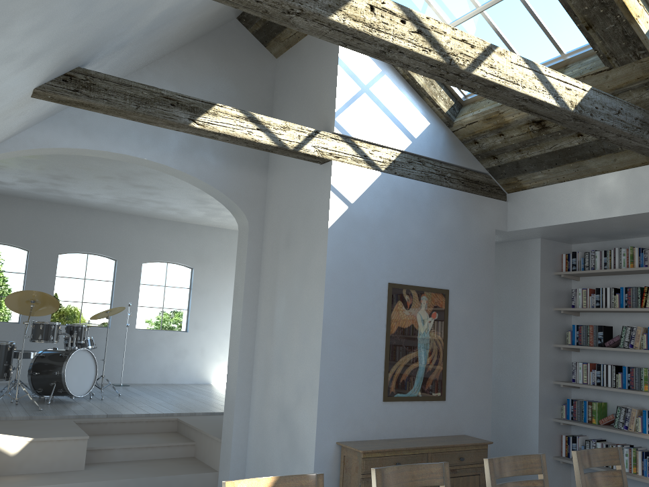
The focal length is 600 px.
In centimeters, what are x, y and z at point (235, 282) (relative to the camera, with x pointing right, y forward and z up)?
(-92, 620, -41)

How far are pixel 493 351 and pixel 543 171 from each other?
2262 millimetres

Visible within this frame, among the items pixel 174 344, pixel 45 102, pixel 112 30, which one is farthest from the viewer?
pixel 174 344

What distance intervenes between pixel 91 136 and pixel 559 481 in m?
5.87

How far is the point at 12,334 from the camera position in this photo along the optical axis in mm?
9425

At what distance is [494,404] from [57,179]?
6394 millimetres

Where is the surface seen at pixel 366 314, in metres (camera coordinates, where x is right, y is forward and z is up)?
(0.36, 5.21, -0.62)

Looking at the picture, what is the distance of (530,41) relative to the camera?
5.00 metres

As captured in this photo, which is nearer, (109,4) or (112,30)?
(109,4)

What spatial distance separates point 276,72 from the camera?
6408 mm

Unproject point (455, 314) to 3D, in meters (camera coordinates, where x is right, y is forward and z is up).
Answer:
(1.27, 5.77, -0.69)

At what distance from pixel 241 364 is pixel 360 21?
12.7 ft

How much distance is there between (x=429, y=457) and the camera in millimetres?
5023

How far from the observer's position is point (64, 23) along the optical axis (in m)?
3.11

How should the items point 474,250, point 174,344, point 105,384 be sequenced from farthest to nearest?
point 174,344 > point 105,384 > point 474,250

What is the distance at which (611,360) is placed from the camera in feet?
20.5

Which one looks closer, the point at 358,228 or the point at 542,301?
the point at 358,228

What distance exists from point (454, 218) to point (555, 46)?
70.6 inches

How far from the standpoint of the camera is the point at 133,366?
408 inches

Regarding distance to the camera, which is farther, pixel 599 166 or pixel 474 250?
pixel 474 250

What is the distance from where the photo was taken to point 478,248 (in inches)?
237

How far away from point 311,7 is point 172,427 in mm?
5712

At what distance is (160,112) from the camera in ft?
14.5
